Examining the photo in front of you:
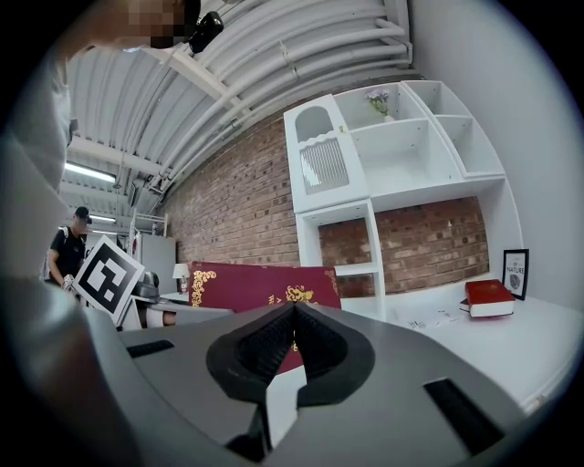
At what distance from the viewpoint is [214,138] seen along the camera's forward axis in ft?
4.288

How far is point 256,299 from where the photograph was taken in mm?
151

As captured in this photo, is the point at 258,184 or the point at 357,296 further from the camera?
the point at 258,184

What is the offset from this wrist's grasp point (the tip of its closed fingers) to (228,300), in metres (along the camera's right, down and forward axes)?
(-0.071, 0.026, 0.038)

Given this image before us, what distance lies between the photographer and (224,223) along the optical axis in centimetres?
126.2

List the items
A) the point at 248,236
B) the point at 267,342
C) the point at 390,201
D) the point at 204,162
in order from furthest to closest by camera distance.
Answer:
the point at 204,162, the point at 248,236, the point at 390,201, the point at 267,342

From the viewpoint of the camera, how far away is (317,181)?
54.0 centimetres

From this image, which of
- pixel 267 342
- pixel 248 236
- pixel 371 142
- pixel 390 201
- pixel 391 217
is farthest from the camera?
pixel 248 236

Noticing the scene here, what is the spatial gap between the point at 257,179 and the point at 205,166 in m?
1.155

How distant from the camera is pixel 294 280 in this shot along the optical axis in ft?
0.552

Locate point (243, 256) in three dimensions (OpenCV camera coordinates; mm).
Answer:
(-430, 192, 1105)

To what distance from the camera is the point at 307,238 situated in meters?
0.577

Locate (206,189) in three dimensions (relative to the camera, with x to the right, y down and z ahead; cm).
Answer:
(-109.9, -56.0, 150.9)

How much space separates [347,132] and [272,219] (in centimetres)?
72.8

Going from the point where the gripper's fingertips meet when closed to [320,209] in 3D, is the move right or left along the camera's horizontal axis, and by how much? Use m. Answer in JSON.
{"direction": "right", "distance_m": 0.110}

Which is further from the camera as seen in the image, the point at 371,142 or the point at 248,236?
the point at 248,236

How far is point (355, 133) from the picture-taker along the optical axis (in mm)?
506

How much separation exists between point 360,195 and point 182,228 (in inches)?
91.77

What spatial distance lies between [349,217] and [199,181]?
2.013 metres

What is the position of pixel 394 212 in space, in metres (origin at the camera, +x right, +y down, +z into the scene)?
(0.552, -0.115, 0.655)

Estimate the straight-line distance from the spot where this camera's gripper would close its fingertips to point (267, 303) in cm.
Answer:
5.9

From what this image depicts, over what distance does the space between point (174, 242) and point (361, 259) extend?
7.869ft

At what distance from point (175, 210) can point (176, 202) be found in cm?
16.1

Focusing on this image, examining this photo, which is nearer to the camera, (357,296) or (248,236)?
(357,296)

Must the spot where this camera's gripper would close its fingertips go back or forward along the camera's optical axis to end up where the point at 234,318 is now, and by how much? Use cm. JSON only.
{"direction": "back", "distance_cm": 3.0}

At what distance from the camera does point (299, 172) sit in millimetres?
573

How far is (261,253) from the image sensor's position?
102.4 cm
